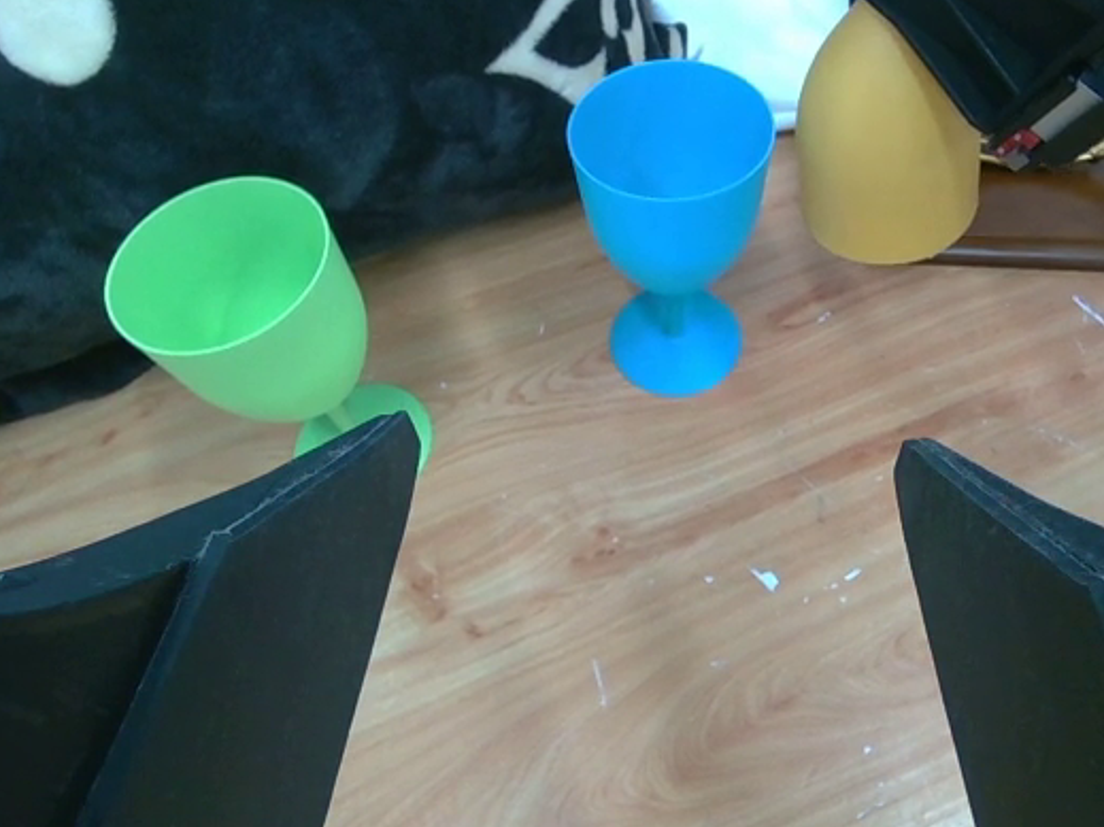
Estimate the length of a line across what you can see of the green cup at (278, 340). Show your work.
Real span ≈ 7.1 cm
Endpoints: (188, 386), (360, 299)
Span in pixels = √((360 - 188)² + (386 - 299)²) = 193 px
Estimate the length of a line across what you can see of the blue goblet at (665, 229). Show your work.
Real span ≈ 7.0 cm
Endpoints: (597, 243), (758, 210)
Span in pixels = √((758 - 597)² + (243 - 210)²) = 164 px
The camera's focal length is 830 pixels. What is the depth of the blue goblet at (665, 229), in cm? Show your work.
Depth = focal length · real span / span in pixels = 830 · 7.0 / 164 = 35.4 cm
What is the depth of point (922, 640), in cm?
39.0
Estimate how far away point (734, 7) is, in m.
0.605
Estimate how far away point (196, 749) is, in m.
0.082
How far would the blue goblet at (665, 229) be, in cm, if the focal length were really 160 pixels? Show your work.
Depth = focal length · real span / span in pixels = 160 · 7.0 / 164 = 6.8 cm
